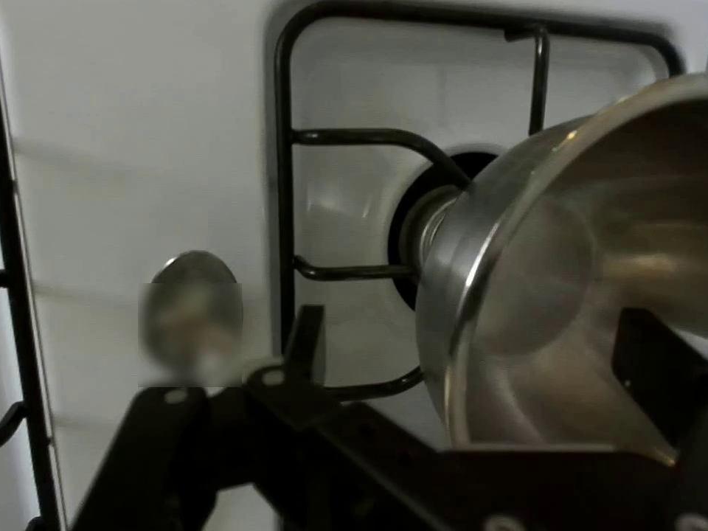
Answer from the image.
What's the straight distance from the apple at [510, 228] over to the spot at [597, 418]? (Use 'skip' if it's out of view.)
skip

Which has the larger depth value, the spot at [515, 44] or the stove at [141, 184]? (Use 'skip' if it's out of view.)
Between the stove at [141, 184] and the spot at [515, 44], the one that lies farther from the camera is the spot at [515, 44].

